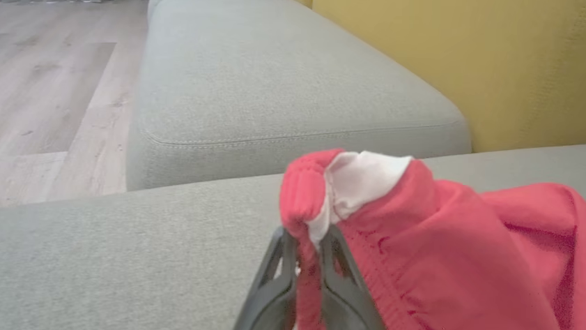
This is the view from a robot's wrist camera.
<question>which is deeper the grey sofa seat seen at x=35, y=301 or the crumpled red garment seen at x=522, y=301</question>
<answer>The grey sofa seat</answer>
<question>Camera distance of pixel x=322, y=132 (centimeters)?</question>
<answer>50.0 cm</answer>
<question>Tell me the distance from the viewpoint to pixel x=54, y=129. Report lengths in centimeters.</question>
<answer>114.2 cm</answer>
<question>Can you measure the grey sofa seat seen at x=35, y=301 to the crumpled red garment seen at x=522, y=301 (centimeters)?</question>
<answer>25.5 cm</answer>
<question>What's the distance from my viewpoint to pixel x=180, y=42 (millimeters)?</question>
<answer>745 mm</answer>
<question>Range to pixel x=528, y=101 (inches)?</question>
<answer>21.2 in</answer>
